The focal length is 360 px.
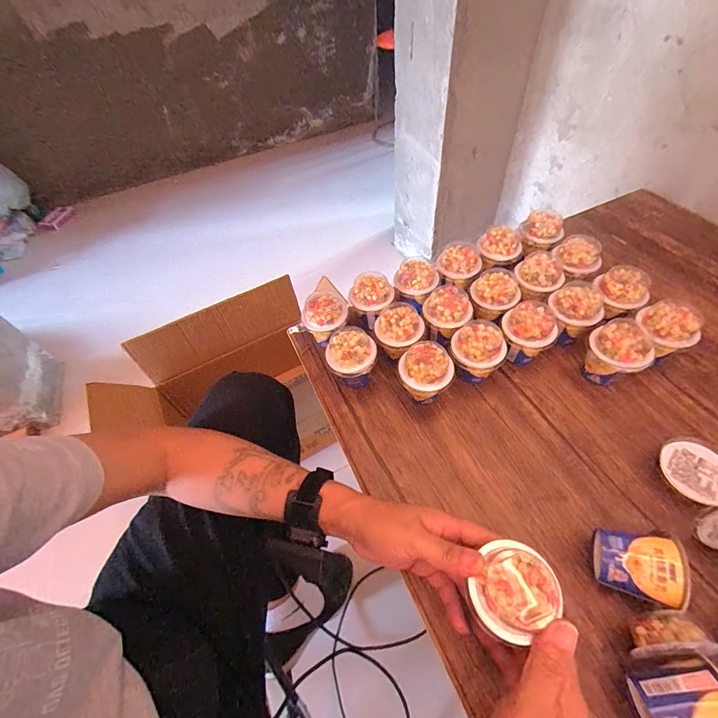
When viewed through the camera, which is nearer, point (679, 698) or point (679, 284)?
point (679, 698)

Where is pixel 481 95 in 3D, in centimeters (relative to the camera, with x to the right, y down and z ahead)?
(29.8, -64.1, 86.7)

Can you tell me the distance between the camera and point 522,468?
0.437 meters

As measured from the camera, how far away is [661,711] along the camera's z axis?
280 mm

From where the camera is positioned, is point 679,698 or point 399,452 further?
point 399,452

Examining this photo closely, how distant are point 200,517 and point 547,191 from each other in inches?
44.23

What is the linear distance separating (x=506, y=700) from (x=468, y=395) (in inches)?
12.25

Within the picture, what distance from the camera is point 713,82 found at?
2.063 ft

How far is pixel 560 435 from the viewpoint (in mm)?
456

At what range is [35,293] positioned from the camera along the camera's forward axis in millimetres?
1367

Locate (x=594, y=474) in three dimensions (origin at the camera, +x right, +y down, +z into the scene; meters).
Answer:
(0.276, 0.136, 0.424)

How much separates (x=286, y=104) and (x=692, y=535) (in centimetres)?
240.3

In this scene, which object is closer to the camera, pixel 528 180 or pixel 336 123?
pixel 528 180

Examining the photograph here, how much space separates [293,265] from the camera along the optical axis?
1.411 metres

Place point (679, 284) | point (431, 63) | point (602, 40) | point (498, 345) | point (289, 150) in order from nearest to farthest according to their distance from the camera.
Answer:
point (498, 345), point (679, 284), point (602, 40), point (431, 63), point (289, 150)

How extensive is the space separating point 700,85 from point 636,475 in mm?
726

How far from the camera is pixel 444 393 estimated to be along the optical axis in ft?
1.630

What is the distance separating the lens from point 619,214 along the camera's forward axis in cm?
70.3

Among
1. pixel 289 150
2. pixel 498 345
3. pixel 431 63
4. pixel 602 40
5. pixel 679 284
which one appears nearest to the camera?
pixel 498 345

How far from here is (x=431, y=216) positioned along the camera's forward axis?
1.086 metres

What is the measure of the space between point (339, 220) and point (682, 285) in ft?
3.952

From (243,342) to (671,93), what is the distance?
3.348 ft

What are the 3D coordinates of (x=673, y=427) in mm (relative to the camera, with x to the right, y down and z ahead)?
(388, 85, 447)
